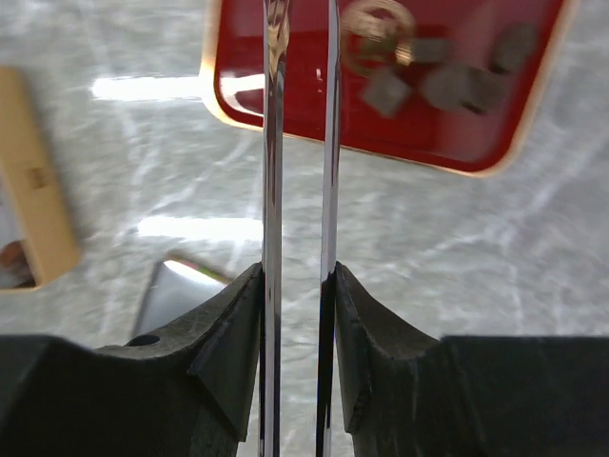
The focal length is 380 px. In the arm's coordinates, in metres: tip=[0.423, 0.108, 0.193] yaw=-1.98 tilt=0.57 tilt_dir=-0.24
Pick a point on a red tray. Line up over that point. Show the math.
Red tray: pixel (463, 142)
Spot straight below the gripper: (330, 184)
Gap right in the picture ≈ 0.105 m
Gap up in the picture ≈ 0.037 m
Picture right, in the arm's axes = (cos(yaw), sin(yaw)) = (cos(-1.98), sin(-1.98)) = (-0.398, -0.917)
Picture up, in the arm's axes = (-sin(yaw), cos(yaw)) = (0.917, -0.398)
Move = gap right × picture right + gap up × picture up = 0.105 × (-0.398, -0.917) + 0.037 × (0.917, -0.398) = (-0.008, -0.111) m
Goal = tip + move = (0.423, 0.108) + (-0.008, -0.111) = (0.415, -0.003) m
Distance to move = √((-0.008)² + (-0.111)²) = 0.111 m
Lined up before moving (within 0.02 m)? 0.111 ≥ 0.02, so no
